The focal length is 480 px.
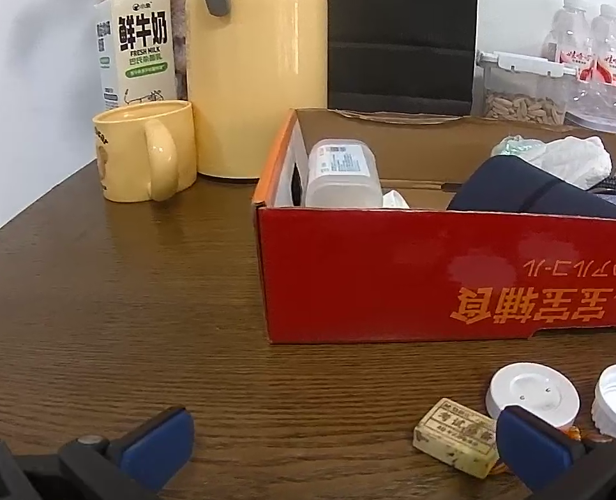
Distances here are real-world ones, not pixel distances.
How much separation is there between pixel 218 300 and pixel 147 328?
0.04 m

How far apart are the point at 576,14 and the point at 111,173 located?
622 mm

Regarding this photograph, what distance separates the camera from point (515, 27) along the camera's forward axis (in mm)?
581

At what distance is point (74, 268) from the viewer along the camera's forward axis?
0.31 metres

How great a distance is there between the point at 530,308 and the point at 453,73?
0.39 meters

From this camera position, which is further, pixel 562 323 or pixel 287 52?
pixel 287 52

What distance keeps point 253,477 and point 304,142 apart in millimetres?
304

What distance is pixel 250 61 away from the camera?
402 mm

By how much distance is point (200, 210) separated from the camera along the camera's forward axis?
1.272 feet

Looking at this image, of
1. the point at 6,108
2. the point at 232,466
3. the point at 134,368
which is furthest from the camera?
the point at 6,108

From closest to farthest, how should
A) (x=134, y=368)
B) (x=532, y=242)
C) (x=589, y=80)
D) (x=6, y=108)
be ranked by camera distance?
(x=532, y=242), (x=134, y=368), (x=589, y=80), (x=6, y=108)

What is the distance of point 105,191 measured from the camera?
423 millimetres

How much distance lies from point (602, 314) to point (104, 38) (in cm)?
54.8

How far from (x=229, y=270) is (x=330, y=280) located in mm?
107

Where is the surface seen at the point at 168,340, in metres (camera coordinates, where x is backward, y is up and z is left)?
(-0.234, -0.045, 0.072)

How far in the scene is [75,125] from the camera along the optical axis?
0.71 meters

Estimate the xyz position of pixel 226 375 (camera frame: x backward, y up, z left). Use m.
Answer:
(-0.210, -0.056, 0.037)

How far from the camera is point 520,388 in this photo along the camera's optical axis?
7.10 inches

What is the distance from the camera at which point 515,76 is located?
49.4cm

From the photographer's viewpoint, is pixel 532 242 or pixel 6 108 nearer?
pixel 532 242

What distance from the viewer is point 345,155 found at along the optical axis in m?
0.28

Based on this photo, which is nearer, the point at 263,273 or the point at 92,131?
the point at 263,273

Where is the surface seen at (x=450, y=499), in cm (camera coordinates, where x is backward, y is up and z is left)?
(-14.5, -8.7, -4.9)
